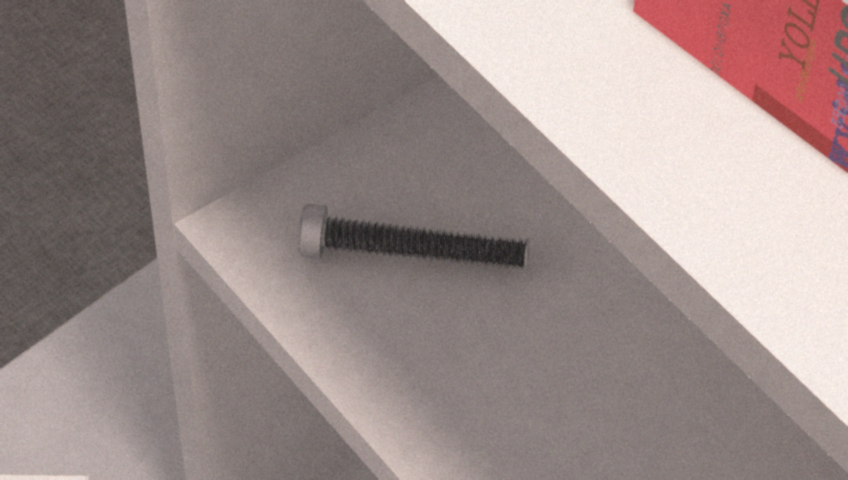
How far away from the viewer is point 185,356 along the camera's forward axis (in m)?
0.715

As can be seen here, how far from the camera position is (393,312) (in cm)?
64.2

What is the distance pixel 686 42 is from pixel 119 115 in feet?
5.198

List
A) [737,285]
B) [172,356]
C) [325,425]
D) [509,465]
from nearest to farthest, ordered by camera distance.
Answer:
[737,285] → [509,465] → [172,356] → [325,425]

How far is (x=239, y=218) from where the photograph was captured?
662 millimetres

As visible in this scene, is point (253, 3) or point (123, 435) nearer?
point (253, 3)

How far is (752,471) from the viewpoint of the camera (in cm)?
61.1

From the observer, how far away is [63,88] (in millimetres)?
2020

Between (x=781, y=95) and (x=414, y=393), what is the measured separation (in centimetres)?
21.3

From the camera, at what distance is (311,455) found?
810mm

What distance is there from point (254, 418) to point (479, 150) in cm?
14.4

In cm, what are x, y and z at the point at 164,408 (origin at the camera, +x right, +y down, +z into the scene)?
(-9.9, 6.4, 85.6)

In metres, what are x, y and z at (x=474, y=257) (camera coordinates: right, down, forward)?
(0.014, 0.005, 0.644)

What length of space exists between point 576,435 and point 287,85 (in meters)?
0.132

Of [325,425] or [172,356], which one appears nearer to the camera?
[172,356]

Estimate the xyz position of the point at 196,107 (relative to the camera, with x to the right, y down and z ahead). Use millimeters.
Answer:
(-64, -37, 630)

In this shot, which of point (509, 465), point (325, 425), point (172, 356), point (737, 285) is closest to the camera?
point (737, 285)

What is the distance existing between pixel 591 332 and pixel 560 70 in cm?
19.8

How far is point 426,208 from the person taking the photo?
665mm

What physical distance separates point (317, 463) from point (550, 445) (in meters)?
0.216

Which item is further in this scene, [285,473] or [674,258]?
[285,473]

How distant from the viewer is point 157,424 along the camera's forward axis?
33.51 inches

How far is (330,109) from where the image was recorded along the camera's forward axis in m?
0.673
